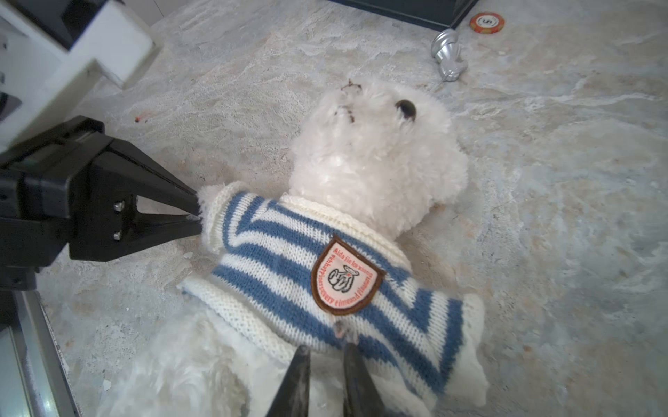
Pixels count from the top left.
- Which of the shield badge and the red-and-white chip is closer to the fingertips?
= shield badge
- What's the spacing between the jaw tips and the blue-and-white striped knitted sweater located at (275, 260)? (in cm) A rough figure will do. Digits only.
= 5
